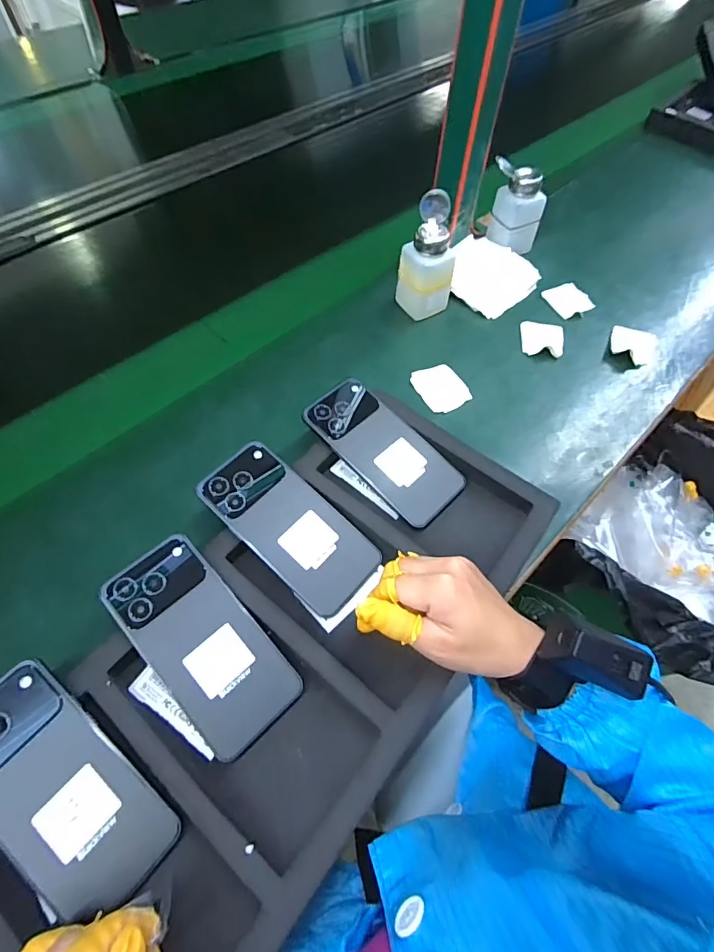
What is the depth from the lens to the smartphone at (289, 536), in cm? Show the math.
Edge pixels: (227, 462), (362, 602)
Physical size across the line of sight ≈ 17.0 cm
Size in the image = sqrt((362 - 227)^2 + (602 - 462)^2) = 194 px
Focal length ≈ 460 px
Depth = focal length * physical size / size in the image = 460 * 17.0 / 194 = 40.3 cm
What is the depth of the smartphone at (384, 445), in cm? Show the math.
Edge pixels: (326, 394), (444, 509)
Physical size across the line of sight ≈ 16.1 cm
Size in the image = sqrt((444 - 326)^2 + (509 - 394)^2) = 165 px
Depth = focal length * physical size / size in the image = 460 * 16.1 / 165 = 44.9 cm
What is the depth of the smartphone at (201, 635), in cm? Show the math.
Edge pixels: (139, 559), (265, 731)
Physical size across the line of sight ≈ 16.3 cm
Size in the image = sqrt((265 - 139)^2 + (731 - 559)^2) = 213 px
Depth = focal length * physical size / size in the image = 460 * 16.3 / 213 = 35.2 cm
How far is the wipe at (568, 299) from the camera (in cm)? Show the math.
Edge pixels: (554, 311), (587, 294)
Physical size across the line of sight ≈ 5.0 cm
Size in the image = sqrt((587 - 554)^2 + (311 - 294)^2) = 37 px
Depth = focal length * physical size / size in the image = 460 * 5.0 / 37 = 62.2 cm
